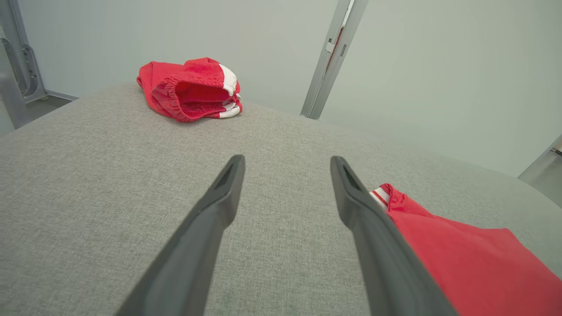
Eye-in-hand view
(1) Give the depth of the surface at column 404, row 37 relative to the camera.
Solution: Estimated at 24.7 in.
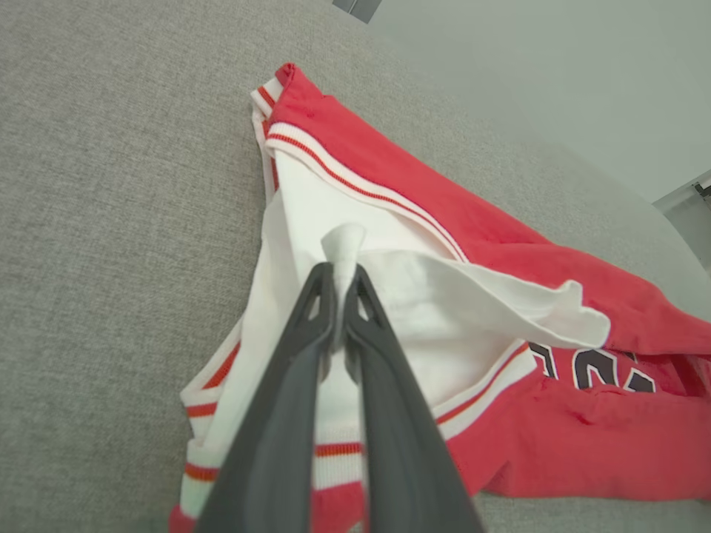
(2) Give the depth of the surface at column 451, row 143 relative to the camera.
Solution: Estimated at 11.0 in.
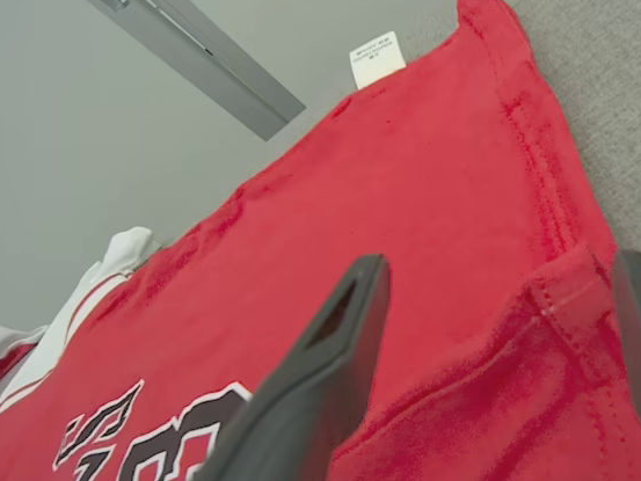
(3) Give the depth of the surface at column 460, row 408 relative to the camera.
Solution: Estimated at 5.1 in.
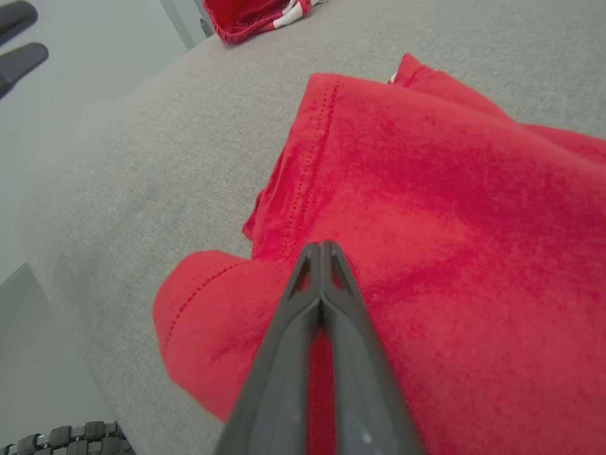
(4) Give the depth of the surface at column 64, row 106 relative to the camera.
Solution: Estimated at 28.4 in.
